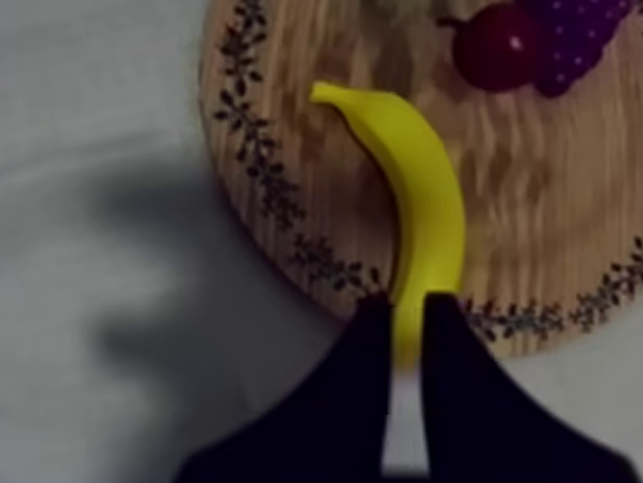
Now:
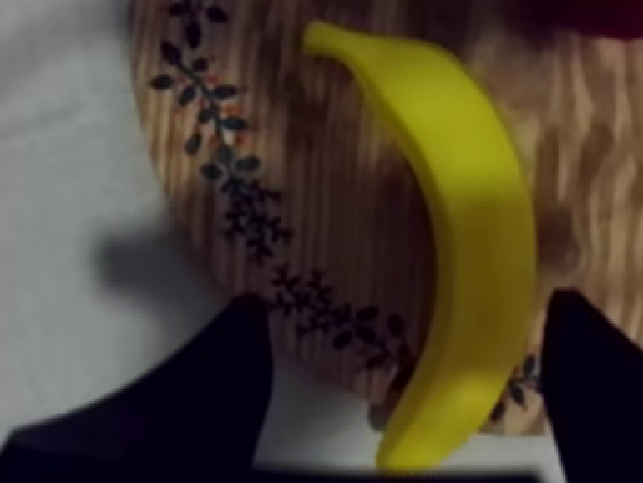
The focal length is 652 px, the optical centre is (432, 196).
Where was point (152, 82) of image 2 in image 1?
[215, 115]
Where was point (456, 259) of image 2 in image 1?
[413, 212]
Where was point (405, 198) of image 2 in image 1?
[376, 193]
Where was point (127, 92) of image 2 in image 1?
[197, 121]
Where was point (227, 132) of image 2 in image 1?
[263, 148]
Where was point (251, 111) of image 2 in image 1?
[278, 135]
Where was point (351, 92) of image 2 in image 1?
[340, 127]
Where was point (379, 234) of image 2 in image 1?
[361, 216]
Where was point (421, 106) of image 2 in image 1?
[387, 124]
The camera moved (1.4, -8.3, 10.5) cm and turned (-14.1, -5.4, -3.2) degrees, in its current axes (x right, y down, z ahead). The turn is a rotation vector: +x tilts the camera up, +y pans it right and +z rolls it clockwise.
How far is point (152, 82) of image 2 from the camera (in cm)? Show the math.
Match in image 1: (215, 115)
Lens distortion: too large to triangulate
Estimated depth ≈ 18.8 cm
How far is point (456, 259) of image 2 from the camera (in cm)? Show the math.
Match in image 1: (413, 212)
Lens distortion: small
With the camera's turn undone = (413, 212) rotated by (14.1, 5.4, 3.2) degrees = (479, 50)
Shift in y = 50 − 259 = -209 px
Pixels from centre = 50 − 196 = -146 px
Depth = (focal length × move down − pixels from centre × move ahead) / shift = (652 × (-8.3) − (-146) × 10.5) / (-209) = (-5411.6 − (-1533)) / (-209) = -3878.6 / (-209) = 18.6 cm
